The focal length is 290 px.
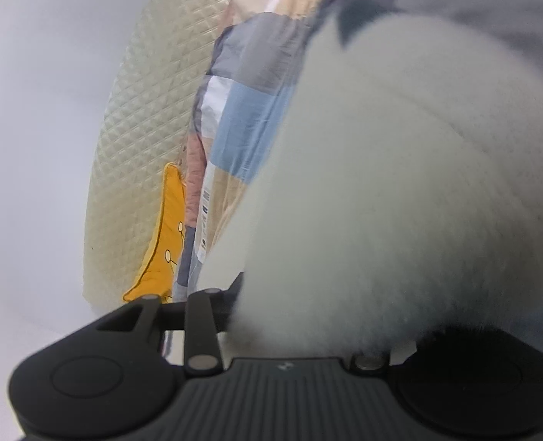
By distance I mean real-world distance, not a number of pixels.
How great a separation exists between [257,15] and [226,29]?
208mm

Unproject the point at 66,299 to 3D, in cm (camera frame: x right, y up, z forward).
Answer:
(-126.8, -48.9, 135.9)

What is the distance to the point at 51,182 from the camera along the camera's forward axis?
1.074m

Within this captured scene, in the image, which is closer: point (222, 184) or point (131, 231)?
point (222, 184)

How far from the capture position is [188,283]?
0.701m

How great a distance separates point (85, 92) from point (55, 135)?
25.3 cm

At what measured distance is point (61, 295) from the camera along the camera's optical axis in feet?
4.406

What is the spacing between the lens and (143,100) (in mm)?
910

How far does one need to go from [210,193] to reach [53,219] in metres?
1.166

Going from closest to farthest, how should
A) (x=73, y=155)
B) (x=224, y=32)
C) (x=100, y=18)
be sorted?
(x=224, y=32), (x=100, y=18), (x=73, y=155)

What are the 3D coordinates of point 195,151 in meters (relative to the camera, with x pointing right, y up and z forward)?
(-0.194, 0.175, 0.691)

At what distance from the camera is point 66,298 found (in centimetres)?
135.3

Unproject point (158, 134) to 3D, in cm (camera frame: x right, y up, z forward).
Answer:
(-42.5, 31.8, 96.6)

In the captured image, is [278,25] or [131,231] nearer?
[278,25]

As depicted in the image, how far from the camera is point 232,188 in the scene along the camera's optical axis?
0.527 meters

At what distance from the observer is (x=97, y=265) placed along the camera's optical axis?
118.1 cm

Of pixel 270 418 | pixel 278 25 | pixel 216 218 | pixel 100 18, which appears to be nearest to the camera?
pixel 270 418

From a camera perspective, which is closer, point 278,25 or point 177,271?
point 278,25

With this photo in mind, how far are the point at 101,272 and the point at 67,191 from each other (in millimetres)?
426

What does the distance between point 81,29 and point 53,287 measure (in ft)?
4.621

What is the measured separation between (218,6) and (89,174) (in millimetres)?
896

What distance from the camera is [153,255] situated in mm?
1046

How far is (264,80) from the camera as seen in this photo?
451mm
